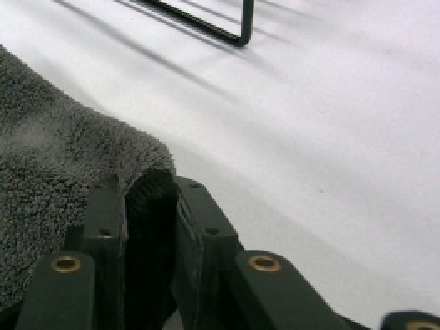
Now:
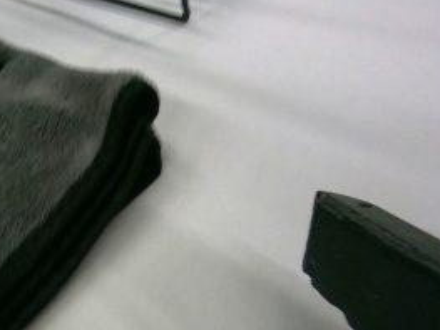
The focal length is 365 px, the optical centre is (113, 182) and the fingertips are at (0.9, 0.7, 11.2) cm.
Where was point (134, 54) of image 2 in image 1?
[168, 84]
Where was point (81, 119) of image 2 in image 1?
[93, 204]
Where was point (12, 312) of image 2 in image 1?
out of view
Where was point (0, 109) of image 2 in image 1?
out of view
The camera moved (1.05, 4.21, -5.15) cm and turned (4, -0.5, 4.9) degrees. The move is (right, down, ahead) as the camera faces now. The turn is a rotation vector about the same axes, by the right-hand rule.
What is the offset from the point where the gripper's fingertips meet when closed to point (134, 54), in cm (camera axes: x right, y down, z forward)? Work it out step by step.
Same point in image 1: (168, 84)
Lens distortion: small
With the camera's turn undone = (168, 84) rotated by (-4, 0.5, -4.9) degrees = (163, 106)
Disparity in y = 106 - 54 = 52 px
Pixels from centre = 106 - 182 = -76 px
Depth = (focal length * move down - pixels from centre * move ahead) / disparity = (365 * 4.21 - (-76) * (-5.15)) / 52 = (1536.65 - 391.4) / 52 = 1145.25 / 52 = 22.0 cm
Right of the camera = (x - centre x) * depth / focal length = (134 - 113) * 22.0 / 365 = 1.3 cm
Down from the camera = (y - centre y) * depth / focal length = (54 - 182) * 22.0 / 365 = -7.7 cm
From the fingertips = (right, down, depth) - fingertips = (1.3, -7.7, 22.0) - (0.9, 0.7, 11.2) = (0.4, -8.4, 10.8) cm
Between the fingers? no
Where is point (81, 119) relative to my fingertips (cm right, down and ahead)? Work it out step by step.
Same point in image 1: (93, 204)
Lens distortion: small
With the camera's turn undone = (93, 204) rotated by (-4, 0.5, -4.9) degrees = (99, 231)
Disparity in y = 231 - 119 = 112 px
Pixels from centre = 231 - 182 = 49 px
Depth = (focal length * move down - pixels from centre * move ahead) / disparity = (365 * 4.21 - 49 * (-5.15)) / 112 = (1536.65 - (-252.35)) / 112 = 1789 / 112 = 16.0 cm
Right of the camera = (x - centre x) * depth / focal length = (81 - 113) * 16.0 / 365 = -1.4 cm
Down from the camera = (y - centre y) * depth / focal length = (119 - 182) * 16.0 / 365 = -2.8 cm
From the fingertips = (right, down, depth) - fingertips = (-1.4, -2.8, 16.0) - (0.9, 0.7, 11.2) = (-2.3, -3.5, 4.8) cm
Between the fingers? no
